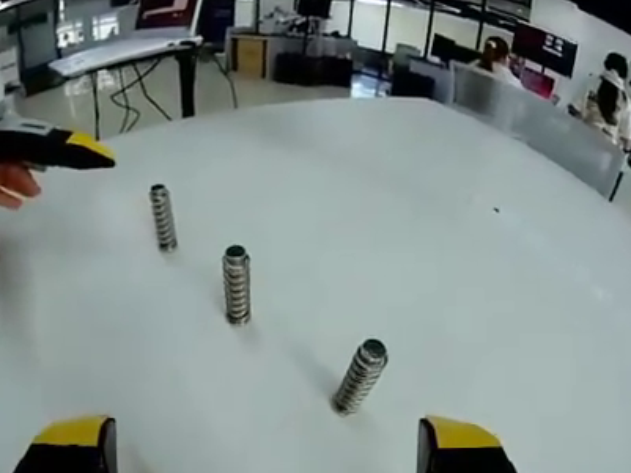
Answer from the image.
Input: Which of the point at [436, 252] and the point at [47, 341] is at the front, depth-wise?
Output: point at [47, 341]
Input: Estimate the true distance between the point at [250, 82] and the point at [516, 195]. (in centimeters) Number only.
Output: 434.8
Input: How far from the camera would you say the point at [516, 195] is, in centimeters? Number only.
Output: 49.5
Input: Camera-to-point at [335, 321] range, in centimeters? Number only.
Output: 22.6
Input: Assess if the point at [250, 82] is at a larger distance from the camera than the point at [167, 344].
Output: yep
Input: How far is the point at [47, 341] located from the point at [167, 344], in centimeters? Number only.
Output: 9.3
